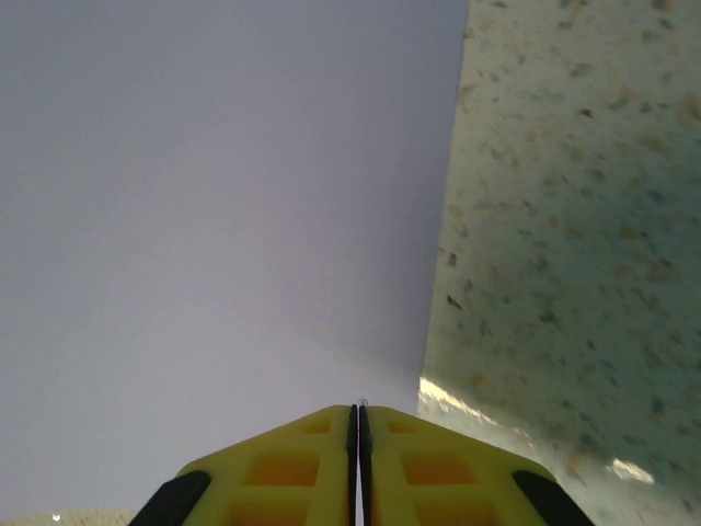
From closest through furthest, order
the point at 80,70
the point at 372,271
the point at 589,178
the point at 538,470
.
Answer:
1. the point at 538,470
2. the point at 589,178
3. the point at 372,271
4. the point at 80,70

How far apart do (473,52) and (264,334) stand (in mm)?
96

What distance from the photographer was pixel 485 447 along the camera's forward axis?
0.07m

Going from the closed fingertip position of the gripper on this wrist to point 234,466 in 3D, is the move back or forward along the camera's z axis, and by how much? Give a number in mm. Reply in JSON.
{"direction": "back", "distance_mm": 28}

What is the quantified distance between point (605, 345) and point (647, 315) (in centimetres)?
1.0

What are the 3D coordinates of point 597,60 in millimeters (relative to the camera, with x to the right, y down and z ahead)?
(47, -40, 82)

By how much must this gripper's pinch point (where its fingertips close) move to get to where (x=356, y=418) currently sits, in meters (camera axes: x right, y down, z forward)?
(-0.001, -0.005, -0.009)

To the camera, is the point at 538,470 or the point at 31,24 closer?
the point at 538,470

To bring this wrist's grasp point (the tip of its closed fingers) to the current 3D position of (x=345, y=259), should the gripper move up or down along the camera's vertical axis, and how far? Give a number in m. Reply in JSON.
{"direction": "up", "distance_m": 0.037}

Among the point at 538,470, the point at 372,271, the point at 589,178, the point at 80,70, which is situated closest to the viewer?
the point at 538,470

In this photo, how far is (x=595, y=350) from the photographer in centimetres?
8.9

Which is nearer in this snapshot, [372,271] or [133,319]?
[372,271]

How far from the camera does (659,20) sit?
76mm

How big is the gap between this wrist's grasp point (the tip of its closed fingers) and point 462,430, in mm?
30

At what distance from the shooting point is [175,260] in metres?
0.15

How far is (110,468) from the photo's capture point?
0.19m

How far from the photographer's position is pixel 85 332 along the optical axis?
18.6 centimetres

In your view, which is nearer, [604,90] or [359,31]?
[604,90]

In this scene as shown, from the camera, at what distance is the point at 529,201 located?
91mm

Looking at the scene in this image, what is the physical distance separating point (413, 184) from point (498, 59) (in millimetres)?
32

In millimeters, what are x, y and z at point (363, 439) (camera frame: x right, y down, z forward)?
(2, 32, 79)

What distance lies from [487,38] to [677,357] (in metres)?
0.07

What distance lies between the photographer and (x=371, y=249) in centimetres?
11.1

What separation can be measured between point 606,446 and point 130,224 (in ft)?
0.53

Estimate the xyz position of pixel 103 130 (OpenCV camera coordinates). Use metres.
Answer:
(-0.093, -0.051, 0.159)

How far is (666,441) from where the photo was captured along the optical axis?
3.36 inches

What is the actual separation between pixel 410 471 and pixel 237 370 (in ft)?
0.28
